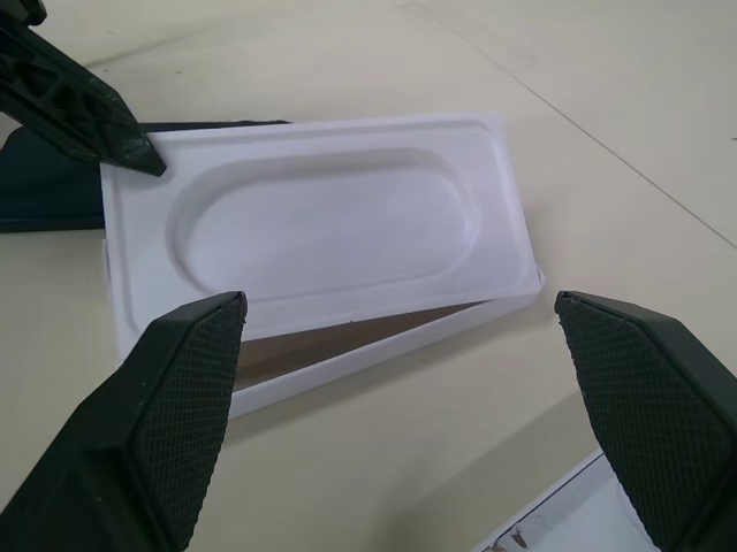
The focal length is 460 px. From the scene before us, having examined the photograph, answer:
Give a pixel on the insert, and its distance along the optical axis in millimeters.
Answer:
(334, 230), 179 millimeters

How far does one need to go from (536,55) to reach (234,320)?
35.4 cm

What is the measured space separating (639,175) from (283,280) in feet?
0.75

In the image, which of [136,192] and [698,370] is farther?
[136,192]

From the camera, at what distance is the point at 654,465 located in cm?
6.9

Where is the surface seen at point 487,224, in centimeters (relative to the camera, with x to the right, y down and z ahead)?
(5.3, -2.2, 19.3)

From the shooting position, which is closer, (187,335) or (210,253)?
(187,335)

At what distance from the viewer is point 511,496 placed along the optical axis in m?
0.16

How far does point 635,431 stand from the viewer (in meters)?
0.07

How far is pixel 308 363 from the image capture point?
176 mm

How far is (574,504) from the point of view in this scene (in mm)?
151

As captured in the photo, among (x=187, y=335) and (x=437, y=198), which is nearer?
(x=187, y=335)

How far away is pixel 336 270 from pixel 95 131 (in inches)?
3.76

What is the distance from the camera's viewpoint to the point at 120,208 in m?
0.16

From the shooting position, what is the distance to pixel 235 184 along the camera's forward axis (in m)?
0.17

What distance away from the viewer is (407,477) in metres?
0.16

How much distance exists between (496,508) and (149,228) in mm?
155

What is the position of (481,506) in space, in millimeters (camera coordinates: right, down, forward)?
(41, 80, 155)
